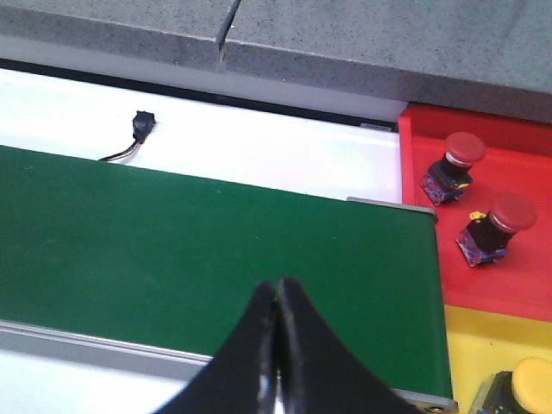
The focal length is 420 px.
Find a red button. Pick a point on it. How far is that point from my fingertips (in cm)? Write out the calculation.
Where the fingertips would meet: at (284, 313), depth ≈ 11.7 cm
Red button: at (464, 146), depth ≈ 40.4 cm
Ahead = object depth − fingertip depth = 40.4 − 11.7 = 28.7 cm
Right of the fingertips ≈ 17.7 cm
Down from the fingertips ≈ -8.0 cm
Total distance = √(ahead² + right² + down²) = √(28.7² + 17.7² + (-8.0)²) = 34.7 cm
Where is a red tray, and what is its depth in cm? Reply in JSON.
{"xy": [514, 285], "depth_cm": 40.2}
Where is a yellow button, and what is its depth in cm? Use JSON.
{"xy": [531, 377], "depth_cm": 27.9}
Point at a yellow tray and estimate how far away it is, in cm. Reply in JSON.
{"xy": [489, 342], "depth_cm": 36.7}
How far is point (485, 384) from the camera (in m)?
0.339
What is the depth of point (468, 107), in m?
0.468
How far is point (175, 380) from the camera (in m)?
0.335
